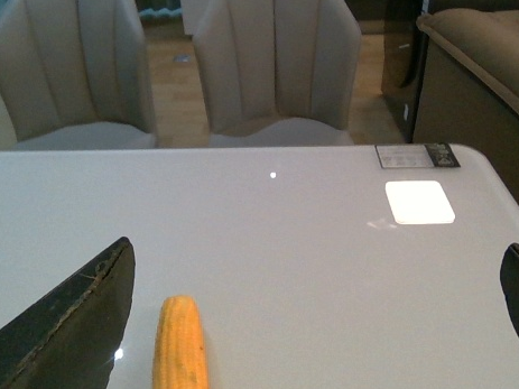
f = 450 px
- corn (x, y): 181,366
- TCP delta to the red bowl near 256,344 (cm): not in frame
